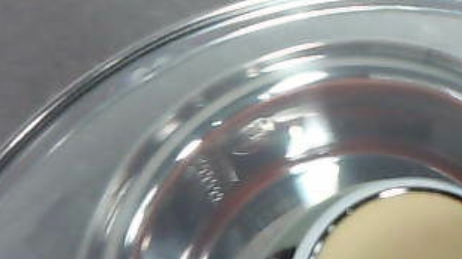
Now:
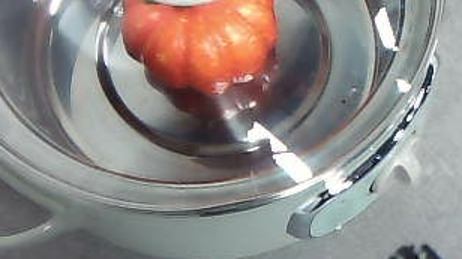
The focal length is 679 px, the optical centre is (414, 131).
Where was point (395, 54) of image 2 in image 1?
out of view
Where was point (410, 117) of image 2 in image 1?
out of view
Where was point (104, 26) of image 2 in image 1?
out of view
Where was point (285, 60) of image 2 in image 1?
out of view
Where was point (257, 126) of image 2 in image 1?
out of view
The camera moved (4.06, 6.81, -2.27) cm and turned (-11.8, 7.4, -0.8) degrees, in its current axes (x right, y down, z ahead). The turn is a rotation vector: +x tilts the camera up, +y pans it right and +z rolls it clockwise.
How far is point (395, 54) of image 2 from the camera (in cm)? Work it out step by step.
In image 1: out of view, so can't triangulate
Estimated depth ~ 34.4 cm
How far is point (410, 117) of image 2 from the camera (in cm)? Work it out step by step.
In image 1: out of view, so can't triangulate
Estimated depth ~ 34.5 cm
